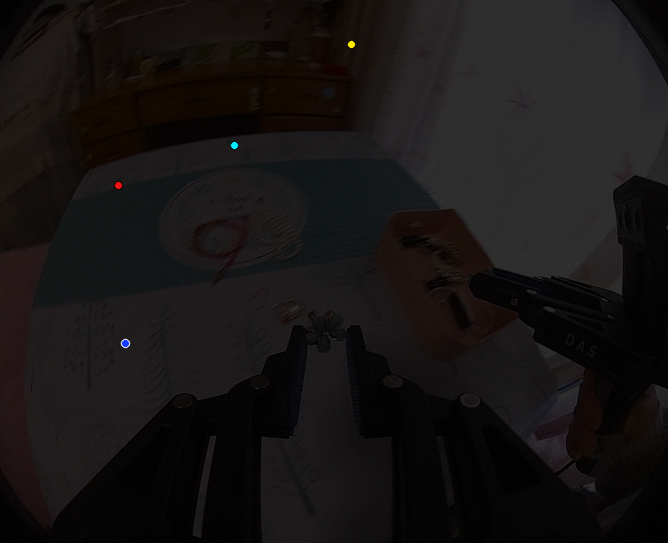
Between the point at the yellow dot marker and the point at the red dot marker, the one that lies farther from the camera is the point at the yellow dot marker.
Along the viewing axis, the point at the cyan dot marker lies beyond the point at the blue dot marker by 0.25 m.
